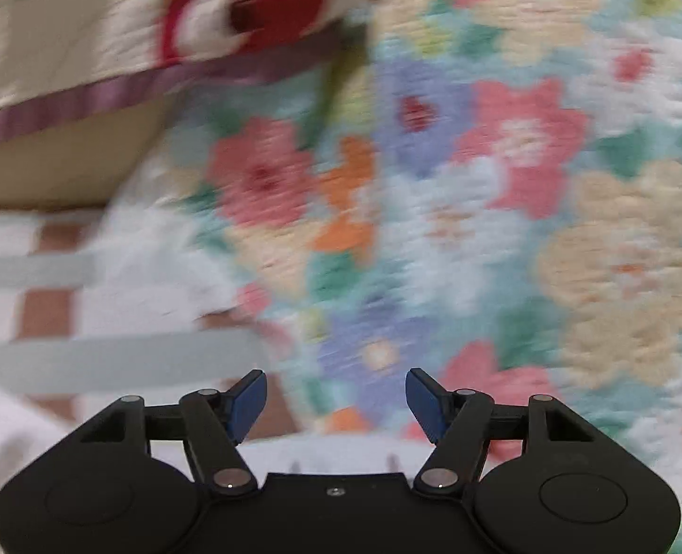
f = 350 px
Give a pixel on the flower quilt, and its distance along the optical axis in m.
column 480, row 207, 0.329 m
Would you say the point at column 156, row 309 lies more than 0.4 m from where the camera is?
No
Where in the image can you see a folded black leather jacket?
This image doesn't seem to have a folded black leather jacket in it.
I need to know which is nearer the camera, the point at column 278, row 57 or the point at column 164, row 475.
The point at column 164, row 475
